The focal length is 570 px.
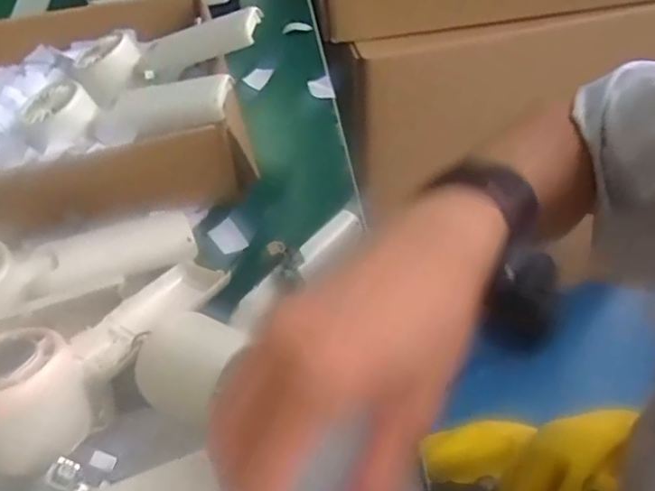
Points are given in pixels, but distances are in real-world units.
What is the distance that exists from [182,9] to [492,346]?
0.388 m

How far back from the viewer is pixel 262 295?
0.327 metres

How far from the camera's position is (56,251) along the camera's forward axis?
1.216 ft

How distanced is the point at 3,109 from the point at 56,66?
62 mm

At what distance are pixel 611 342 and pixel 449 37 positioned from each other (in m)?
0.441

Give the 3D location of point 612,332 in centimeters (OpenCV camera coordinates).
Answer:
(20.5, 6.3, 41.7)

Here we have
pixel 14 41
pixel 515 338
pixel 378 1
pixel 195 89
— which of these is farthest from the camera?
pixel 378 1

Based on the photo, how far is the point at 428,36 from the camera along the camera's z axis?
70.7 cm

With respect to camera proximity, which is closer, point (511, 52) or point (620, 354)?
point (620, 354)

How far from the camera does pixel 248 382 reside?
7.85 inches

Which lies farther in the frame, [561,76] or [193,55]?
[561,76]

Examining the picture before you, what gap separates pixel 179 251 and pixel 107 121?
0.379ft

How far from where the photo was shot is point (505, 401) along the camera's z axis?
0.463m

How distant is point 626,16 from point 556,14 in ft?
0.366

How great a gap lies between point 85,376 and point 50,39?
338 mm

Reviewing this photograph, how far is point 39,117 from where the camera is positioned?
0.413 m

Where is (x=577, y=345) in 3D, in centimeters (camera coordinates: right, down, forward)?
(18.7, 7.5, 43.2)

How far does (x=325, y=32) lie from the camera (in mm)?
678

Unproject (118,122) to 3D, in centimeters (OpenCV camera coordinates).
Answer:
(-15.2, -9.0, 41.5)

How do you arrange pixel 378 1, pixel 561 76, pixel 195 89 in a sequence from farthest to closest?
pixel 561 76, pixel 378 1, pixel 195 89

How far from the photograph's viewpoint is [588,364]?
433mm

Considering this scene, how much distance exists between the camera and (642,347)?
0.413 meters

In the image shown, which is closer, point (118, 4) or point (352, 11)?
point (118, 4)
